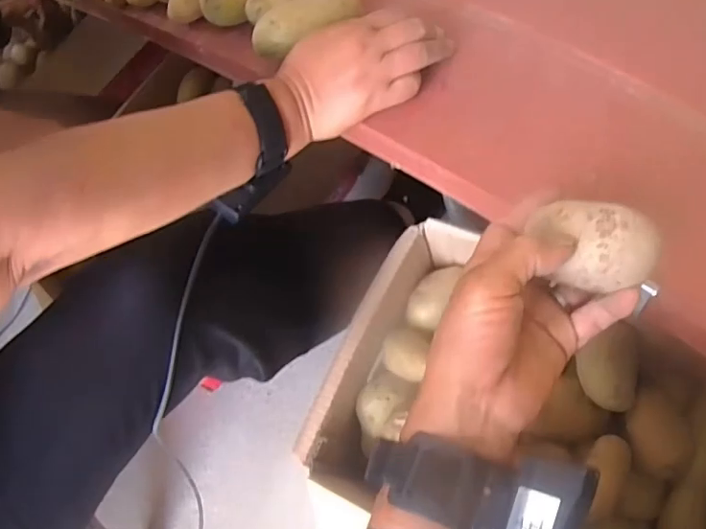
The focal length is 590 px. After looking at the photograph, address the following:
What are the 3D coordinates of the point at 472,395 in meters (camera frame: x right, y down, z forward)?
(0.054, 0.059, 0.257)

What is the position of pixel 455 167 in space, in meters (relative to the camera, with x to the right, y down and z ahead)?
(0.072, -0.072, 0.426)

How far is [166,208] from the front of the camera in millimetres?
372

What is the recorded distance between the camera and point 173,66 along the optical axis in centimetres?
84.6

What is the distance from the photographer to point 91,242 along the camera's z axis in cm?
33.7

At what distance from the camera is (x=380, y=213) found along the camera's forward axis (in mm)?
759

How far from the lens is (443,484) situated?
0.793 ft

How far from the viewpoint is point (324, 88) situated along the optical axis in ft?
1.433

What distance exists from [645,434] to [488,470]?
303mm

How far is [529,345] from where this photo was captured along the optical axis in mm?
281

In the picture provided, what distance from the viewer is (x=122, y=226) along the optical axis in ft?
1.140

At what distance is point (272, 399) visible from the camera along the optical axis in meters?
0.840

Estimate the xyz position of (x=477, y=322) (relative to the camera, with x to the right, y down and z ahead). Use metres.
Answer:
(0.056, 0.026, 0.259)
